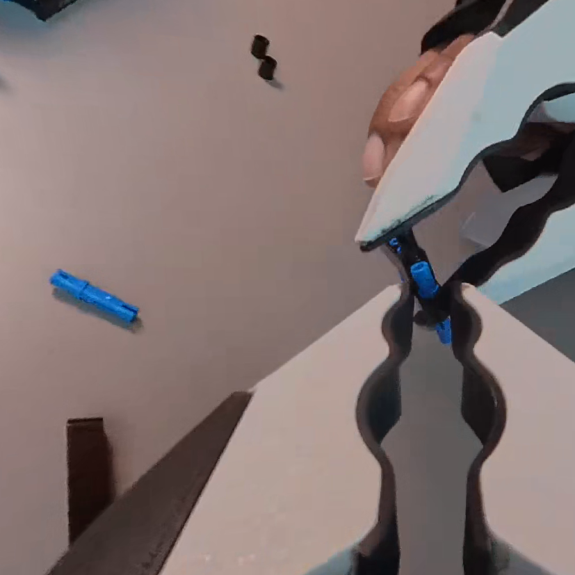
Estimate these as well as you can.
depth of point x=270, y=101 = 28.1 centimetres
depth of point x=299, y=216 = 24.0 centimetres
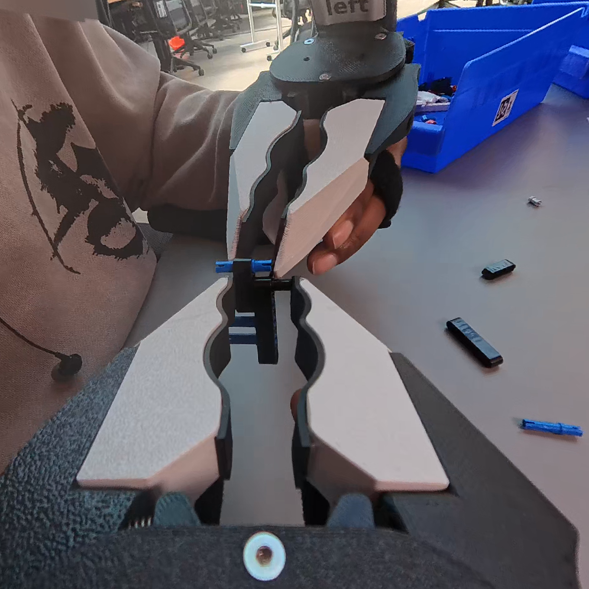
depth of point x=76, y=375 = 21.1 centimetres
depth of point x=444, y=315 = 25.1 centimetres
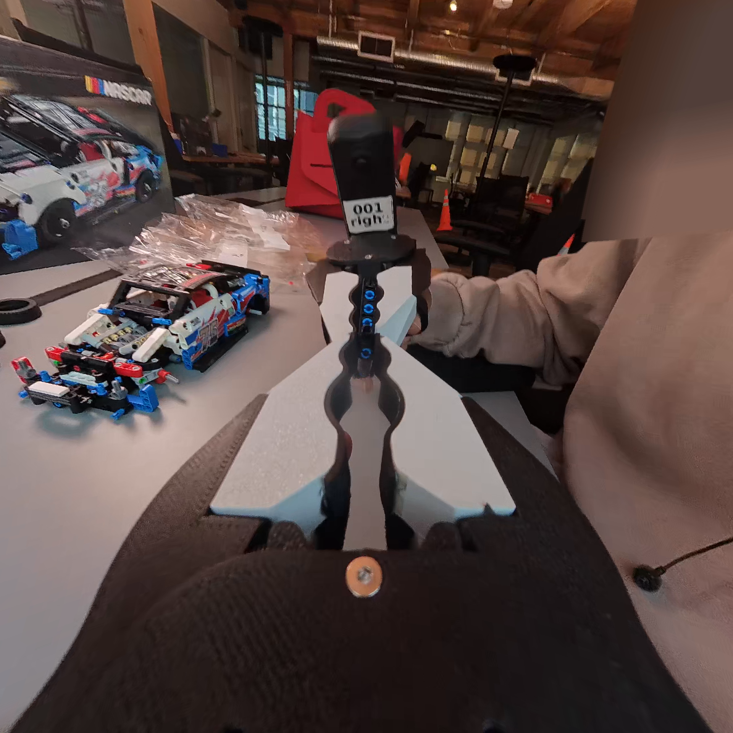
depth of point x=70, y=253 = 48.4 centimetres
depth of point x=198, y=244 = 47.0 centimetres
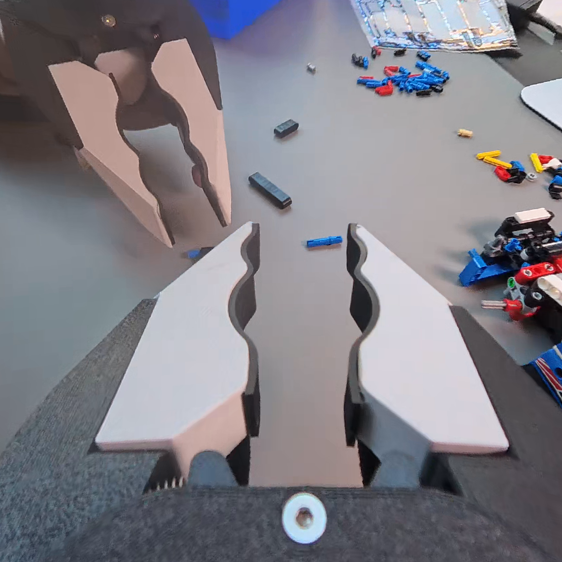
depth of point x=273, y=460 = 17.7 centimetres
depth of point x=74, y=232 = 24.5 centimetres
